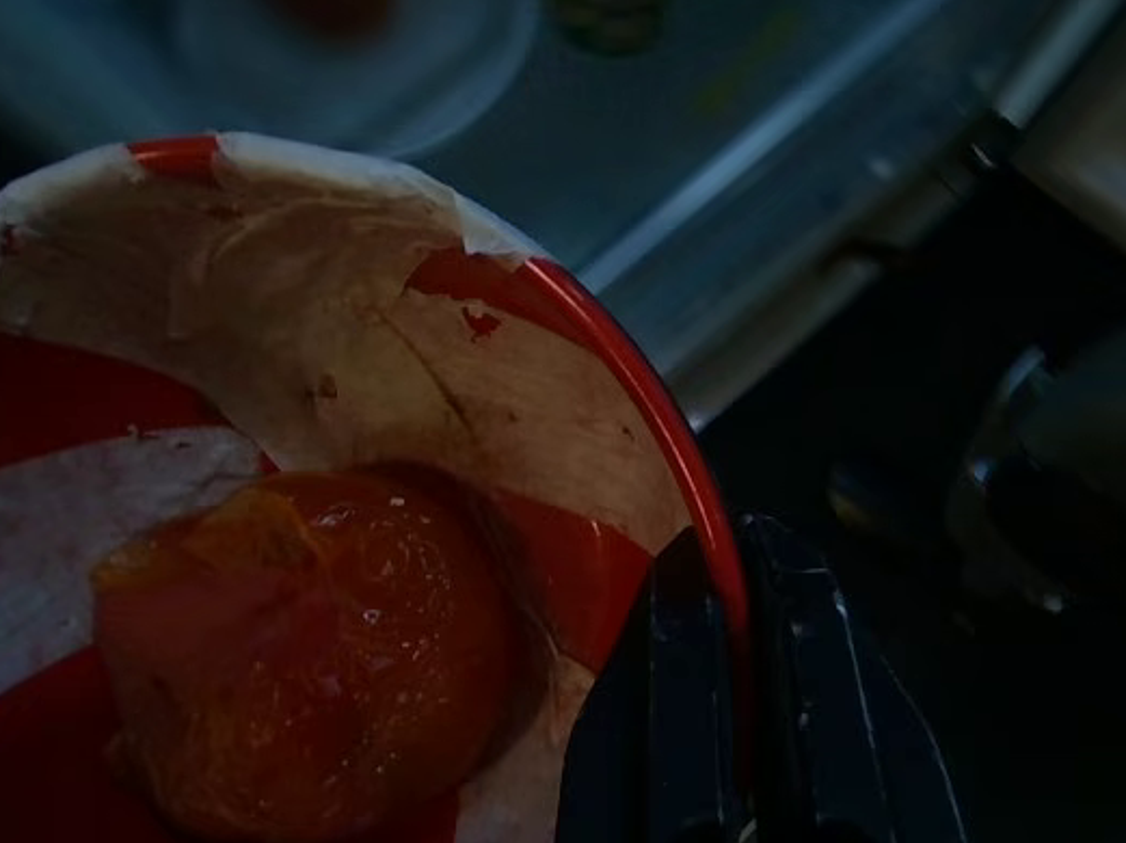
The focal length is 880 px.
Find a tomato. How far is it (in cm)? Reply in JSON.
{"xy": [310, 638], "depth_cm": 12.6}
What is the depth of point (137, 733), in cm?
13.2
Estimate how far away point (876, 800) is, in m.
0.066
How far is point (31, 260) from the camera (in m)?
0.104
